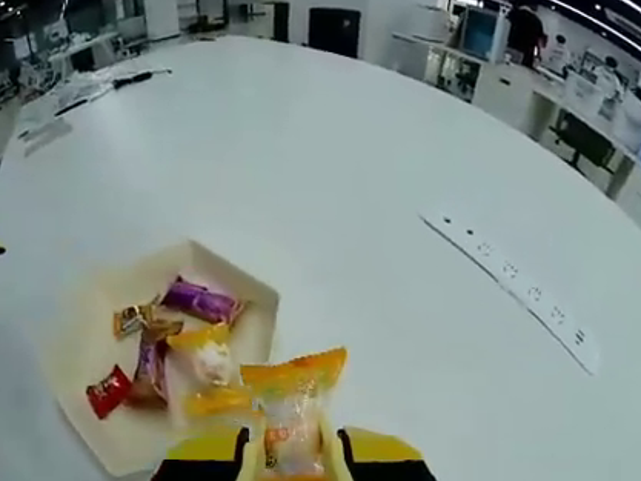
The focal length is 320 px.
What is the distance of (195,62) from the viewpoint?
1.026 m

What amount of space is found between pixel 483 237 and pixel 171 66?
1.177 meters

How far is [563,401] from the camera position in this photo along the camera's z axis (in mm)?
236

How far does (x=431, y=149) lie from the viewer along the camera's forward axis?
1.858ft

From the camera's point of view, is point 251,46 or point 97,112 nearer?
point 97,112

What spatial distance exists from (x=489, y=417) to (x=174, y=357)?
276 millimetres

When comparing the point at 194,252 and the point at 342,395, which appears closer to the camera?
the point at 342,395

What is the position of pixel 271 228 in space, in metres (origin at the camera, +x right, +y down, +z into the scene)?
(-0.057, -0.015, 0.374)

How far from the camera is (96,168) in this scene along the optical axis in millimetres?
470

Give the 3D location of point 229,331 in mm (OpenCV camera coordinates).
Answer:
(-78, 77, 265)

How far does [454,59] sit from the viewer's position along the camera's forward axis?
2.835 m

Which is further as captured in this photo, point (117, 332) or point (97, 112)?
point (97, 112)

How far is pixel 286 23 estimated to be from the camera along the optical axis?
2.990 meters

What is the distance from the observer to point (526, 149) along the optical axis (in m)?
0.670

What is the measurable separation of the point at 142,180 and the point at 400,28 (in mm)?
2863

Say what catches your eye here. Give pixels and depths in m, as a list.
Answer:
- small orange-yellow snack packet (294, 409): 0.117 m
- glossy white table (426, 149): 0.565 m
- tray (103, 334): 0.249 m

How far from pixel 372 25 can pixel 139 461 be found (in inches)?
117.87

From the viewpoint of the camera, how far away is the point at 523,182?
1.775ft
